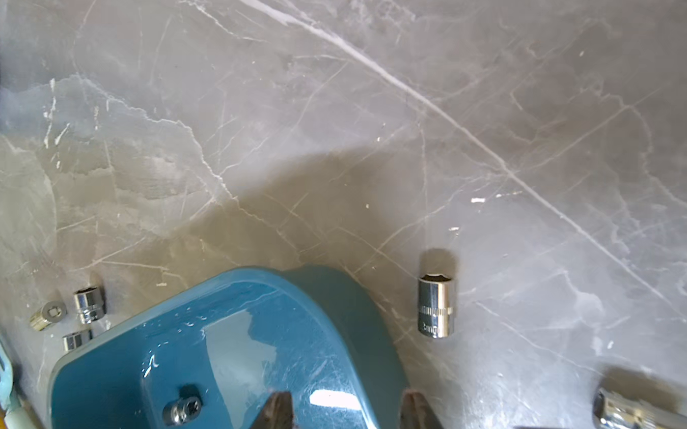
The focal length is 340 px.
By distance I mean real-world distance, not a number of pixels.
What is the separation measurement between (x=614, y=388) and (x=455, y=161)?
11.7 cm

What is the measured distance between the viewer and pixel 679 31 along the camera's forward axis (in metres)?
0.14

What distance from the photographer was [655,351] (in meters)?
0.15

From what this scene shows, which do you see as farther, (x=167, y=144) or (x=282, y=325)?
(x=167, y=144)

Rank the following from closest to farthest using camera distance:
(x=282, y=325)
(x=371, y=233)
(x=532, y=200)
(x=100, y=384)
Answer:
(x=532, y=200), (x=371, y=233), (x=282, y=325), (x=100, y=384)

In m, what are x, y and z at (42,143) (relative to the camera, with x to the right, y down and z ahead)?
(-0.295, -0.065, 0.328)

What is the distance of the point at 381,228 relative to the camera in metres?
0.19

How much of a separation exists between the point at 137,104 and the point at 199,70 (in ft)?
0.23

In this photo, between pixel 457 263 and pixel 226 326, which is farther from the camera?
pixel 226 326

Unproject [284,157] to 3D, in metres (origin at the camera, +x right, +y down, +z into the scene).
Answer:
(-0.037, -0.033, 0.215)

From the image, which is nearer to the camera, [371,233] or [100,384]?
[371,233]

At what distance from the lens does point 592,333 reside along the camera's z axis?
15.6 cm

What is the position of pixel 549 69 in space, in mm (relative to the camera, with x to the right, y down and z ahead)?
(92, -60, 156)

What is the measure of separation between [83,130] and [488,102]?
330 millimetres

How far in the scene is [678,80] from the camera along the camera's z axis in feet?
0.46

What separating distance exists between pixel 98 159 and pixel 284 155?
194 mm

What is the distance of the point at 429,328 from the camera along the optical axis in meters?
0.17

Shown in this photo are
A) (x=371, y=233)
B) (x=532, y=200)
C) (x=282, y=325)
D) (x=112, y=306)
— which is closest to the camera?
(x=532, y=200)

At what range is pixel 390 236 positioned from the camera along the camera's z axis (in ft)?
0.62

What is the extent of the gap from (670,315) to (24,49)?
0.52m

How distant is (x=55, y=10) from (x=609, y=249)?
0.45 metres

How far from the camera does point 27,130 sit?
13.26 inches

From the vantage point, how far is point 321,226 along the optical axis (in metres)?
0.21
